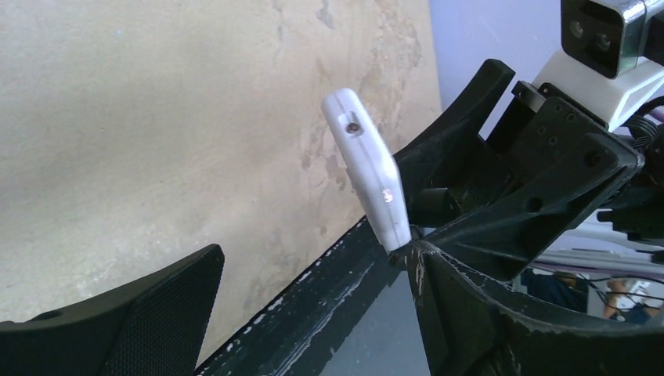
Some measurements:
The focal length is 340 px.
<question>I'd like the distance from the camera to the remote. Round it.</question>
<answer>13 cm.</answer>
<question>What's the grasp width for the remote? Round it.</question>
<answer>2 cm.</answer>
